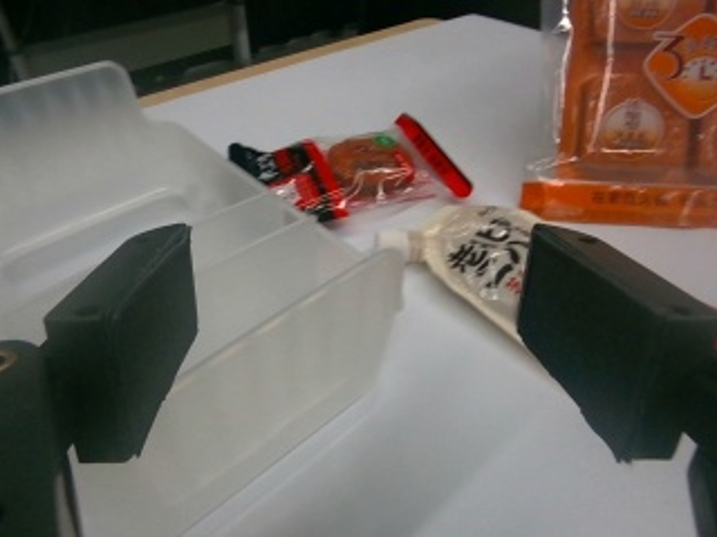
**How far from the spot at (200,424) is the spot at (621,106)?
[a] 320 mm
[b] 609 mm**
[a]

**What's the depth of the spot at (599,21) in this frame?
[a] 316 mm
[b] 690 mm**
[a]

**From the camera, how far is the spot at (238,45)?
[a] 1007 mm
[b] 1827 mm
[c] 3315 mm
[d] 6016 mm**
[b]

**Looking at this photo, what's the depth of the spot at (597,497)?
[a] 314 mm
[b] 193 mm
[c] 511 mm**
[b]

